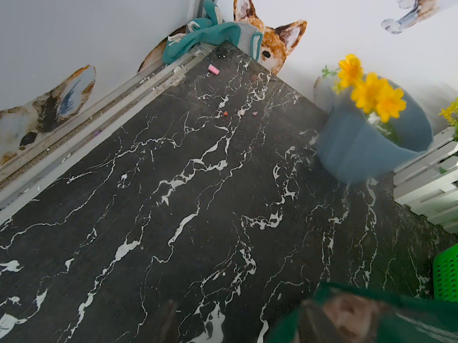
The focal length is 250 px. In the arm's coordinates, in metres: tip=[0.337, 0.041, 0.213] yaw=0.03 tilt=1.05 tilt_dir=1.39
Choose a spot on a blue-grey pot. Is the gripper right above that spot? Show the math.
Blue-grey pot: pixel (357, 153)
Going straight down, the gripper lands at: (174, 329)
Gap right in the image ≈ 0.221 m
Gap up in the image ≈ 0.201 m
Image right, in the arm's axes = (cos(yaw), sin(yaw)) = (cos(0.03), sin(0.03)) = (1.000, 0.030)
Image up, in the arm's axes = (-sin(yaw), cos(yaw)) = (-0.030, 1.000)
Move = gap right * image right + gap up * image up = 0.221 * (1.000, 0.030) + 0.201 * (-0.030, 1.000) = (0.215, 0.208) m
New position = tip + move = (0.337, 0.041) + (0.215, 0.208) = (0.552, 0.249) m
Length of the move = sqrt(0.215^2 + 0.208^2) = 0.299 m
Lined up (within 0.02 m)? 0.299 >= 0.02, so no
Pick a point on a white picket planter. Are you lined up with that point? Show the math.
White picket planter: pixel (428, 190)
Going straight down, the gripper lands at: (174, 329)
Gap right in the image ≈ 0.376 m
Gap up in the image ≈ 0.182 m
Image right, in the arm's axes = (cos(yaw), sin(yaw)) = (cos(0.03), sin(0.03)) = (1.000, 0.030)
Image up, in the arm's axes = (-sin(yaw), cos(yaw)) = (-0.030, 1.000)
Move = gap right * image right + gap up * image up = 0.376 * (1.000, 0.030) + 0.182 * (-0.030, 1.000) = (0.371, 0.193) m
New position = tip + move = (0.337, 0.041) + (0.371, 0.193) = (0.708, 0.234) m
Length of the move = sqrt(0.371^2 + 0.193^2) = 0.418 m
Lined up (within 0.02 m)? 0.418 >= 0.02, so no
